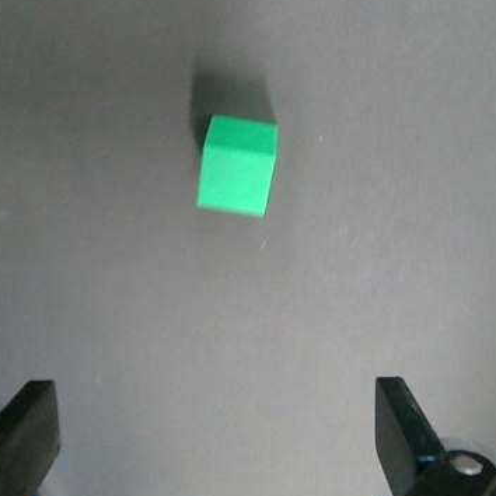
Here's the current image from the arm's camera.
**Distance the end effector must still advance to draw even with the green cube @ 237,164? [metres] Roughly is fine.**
about 0.10 m

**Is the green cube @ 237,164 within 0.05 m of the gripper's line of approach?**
no

